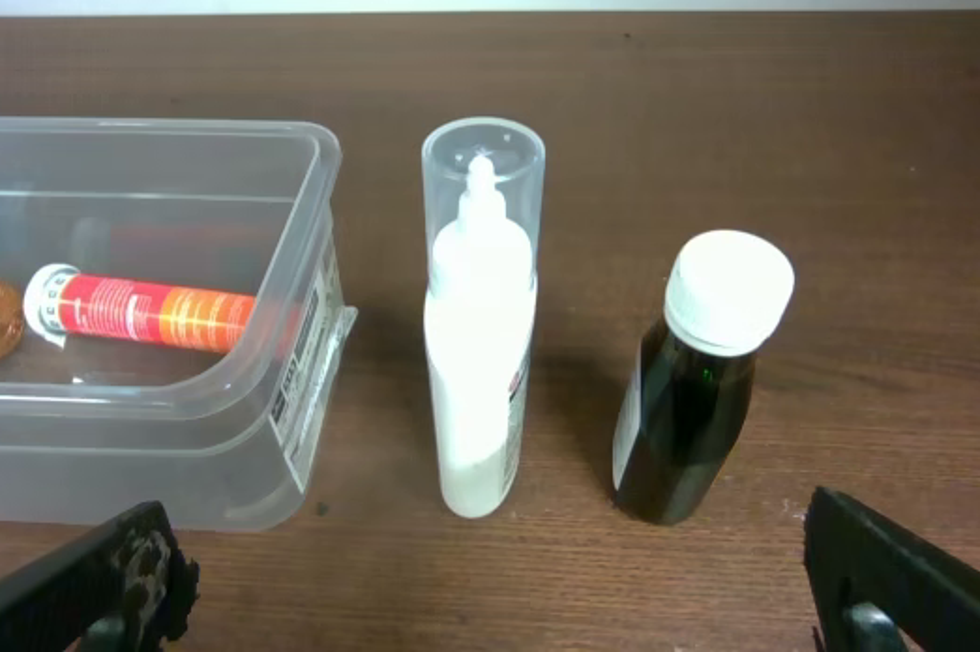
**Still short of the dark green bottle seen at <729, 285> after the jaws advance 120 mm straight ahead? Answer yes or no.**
no

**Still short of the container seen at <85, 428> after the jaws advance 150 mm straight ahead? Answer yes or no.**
no

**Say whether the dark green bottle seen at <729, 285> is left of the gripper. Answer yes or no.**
no

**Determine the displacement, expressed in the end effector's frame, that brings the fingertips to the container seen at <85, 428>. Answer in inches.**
left: 4.1 in / down: 1.0 in / forward: 2.5 in

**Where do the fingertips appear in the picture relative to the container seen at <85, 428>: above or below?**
below

